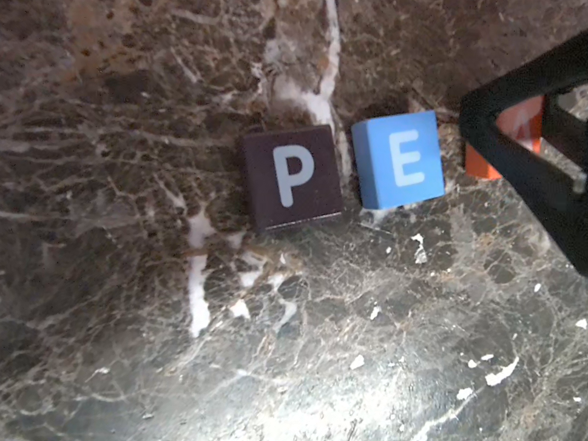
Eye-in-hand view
**Question:** Is the spot at (425, 273) located more distant from the camera compared to the spot at (580, 349)? Write 1 for yes and 0 for no.
**Answer:** 0

**Question:** Say the depth of the spot at (56, 421). Give it in inches. Round it. Reply in plain English.
**Answer:** In camera coordinates, the spot at (56, 421) has a depth of 5 in.

**Question:** what is distance of the spot at (314, 280) to the camera
Give it in inches. Round it. Reply in plain English.
**Answer:** Looking through the camera, the spot at (314, 280) is about 6 in away.

**Question:** Estimate the real-world distance between the spot at (22, 244) and the spot at (425, 273). Give it in inches. Round it. Reply in plain English.
**Answer:** The direct distance between the spot at (22, 244) and the spot at (425, 273) works out to 5 in.

**Question:** Is the camera more than 7.1 in away from the spot at (22, 244)? Write 1 for yes and 0 for no.
**Answer:** 0

**Question:** How far into the scene is the spot at (23, 127), counting from the camera (inches)? Round it. Reply in plain English.
**Answer:** The spot at (23, 127) lies at roughly 5 in from the camera.

**Question:** Work out how far the spot at (56, 421) is from the spot at (221, 82). Give it in inches. Round it. Reply in plain English.
**Answer:** The actual distance between the spot at (56, 421) and the spot at (221, 82) is close to 4 in.

